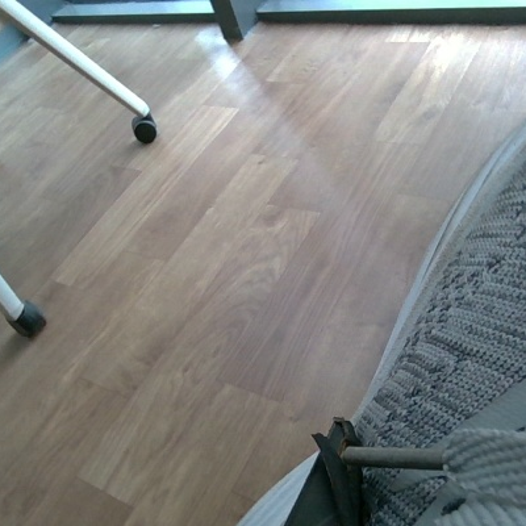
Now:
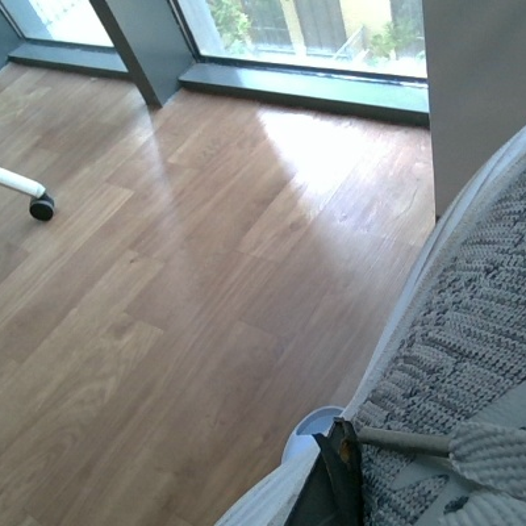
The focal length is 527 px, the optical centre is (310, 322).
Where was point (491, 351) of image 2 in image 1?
on the gripper
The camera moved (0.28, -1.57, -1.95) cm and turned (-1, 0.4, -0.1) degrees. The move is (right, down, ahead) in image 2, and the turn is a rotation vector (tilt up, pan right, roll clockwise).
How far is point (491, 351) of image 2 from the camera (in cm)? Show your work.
Same point in image 1: it moves with the camera, so can't triangulate
Depth by eye ≈ 8.6 cm
